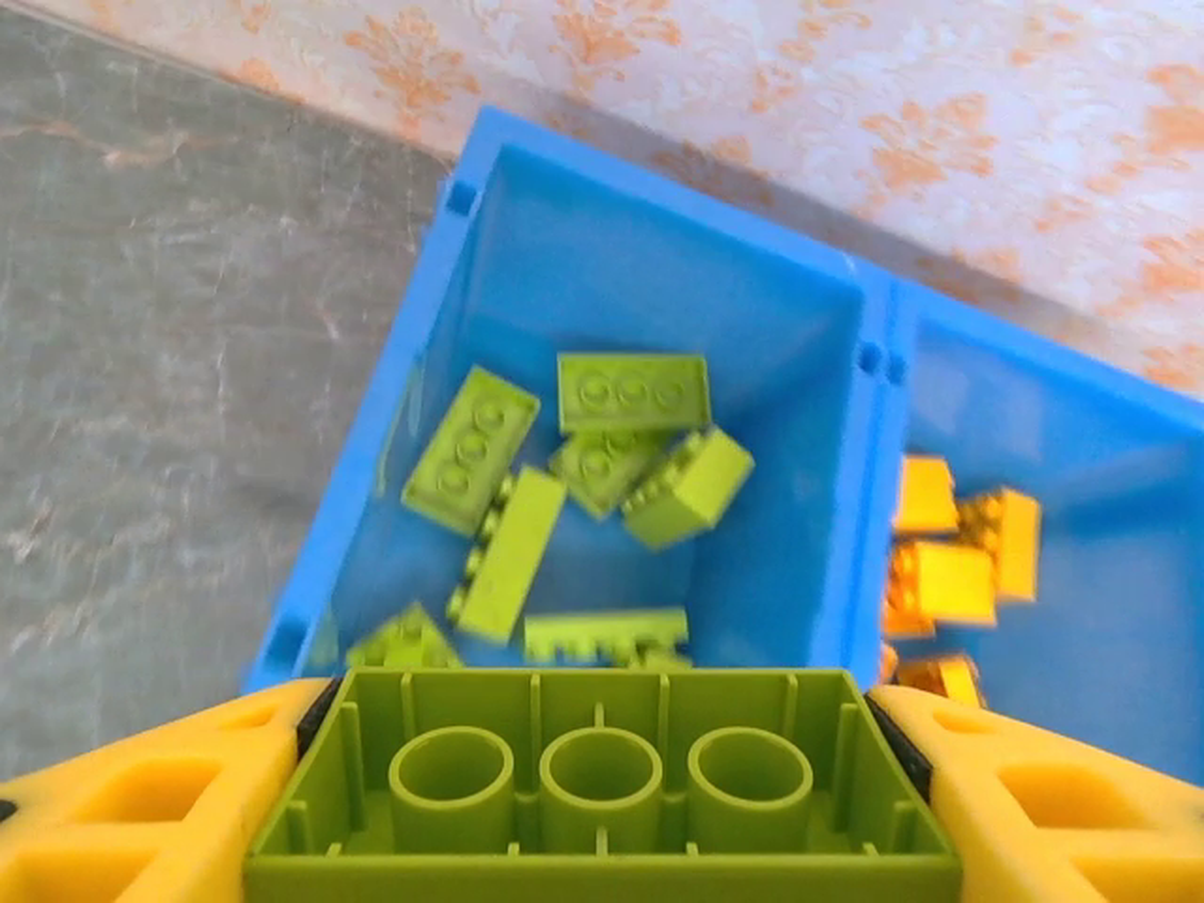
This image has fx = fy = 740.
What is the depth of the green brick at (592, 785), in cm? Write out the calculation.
Physical size ≈ 6.2 cm
Opposite edges: (286, 785), (913, 785)
Apparent size = 913 - 286 = 627 px
Depth = focal length · physical size / apparent size = 740 · 6.2 / 627 = 7.3 cm
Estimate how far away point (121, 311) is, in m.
0.295
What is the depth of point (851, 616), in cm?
21.7
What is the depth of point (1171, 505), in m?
0.285
